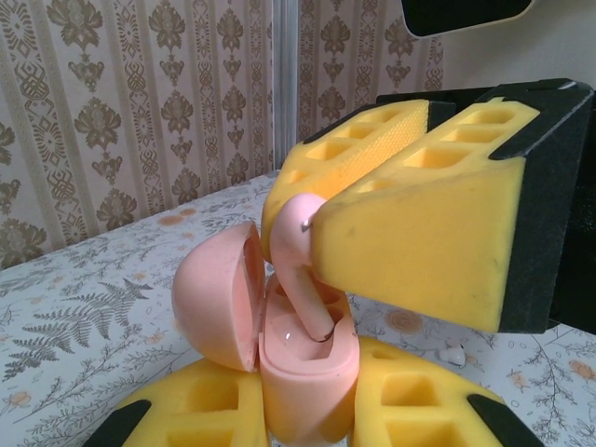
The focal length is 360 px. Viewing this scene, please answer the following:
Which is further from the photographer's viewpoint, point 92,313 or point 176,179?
point 176,179

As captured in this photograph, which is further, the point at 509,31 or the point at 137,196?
the point at 137,196

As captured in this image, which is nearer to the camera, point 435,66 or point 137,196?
point 137,196

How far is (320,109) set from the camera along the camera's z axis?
2.659 feet

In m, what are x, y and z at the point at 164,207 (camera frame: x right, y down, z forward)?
(-0.248, -0.031, 0.656)

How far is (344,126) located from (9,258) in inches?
21.28

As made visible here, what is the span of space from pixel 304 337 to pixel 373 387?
0.71 inches

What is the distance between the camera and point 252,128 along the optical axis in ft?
2.63

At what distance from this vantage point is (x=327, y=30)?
0.74 metres

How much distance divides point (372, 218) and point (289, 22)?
2.692ft

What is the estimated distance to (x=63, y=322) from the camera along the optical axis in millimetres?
373

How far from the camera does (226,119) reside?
0.73m

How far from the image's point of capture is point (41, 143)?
46.9 centimetres

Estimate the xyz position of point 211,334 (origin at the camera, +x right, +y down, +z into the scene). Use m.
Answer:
(-0.016, 0.019, 0.064)

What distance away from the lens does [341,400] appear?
0.218 feet

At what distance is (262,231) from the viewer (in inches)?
3.19

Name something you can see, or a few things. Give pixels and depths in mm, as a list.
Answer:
- pink charging case [307, 377]: 64 mm
- pink earbud [296, 244]: 70 mm
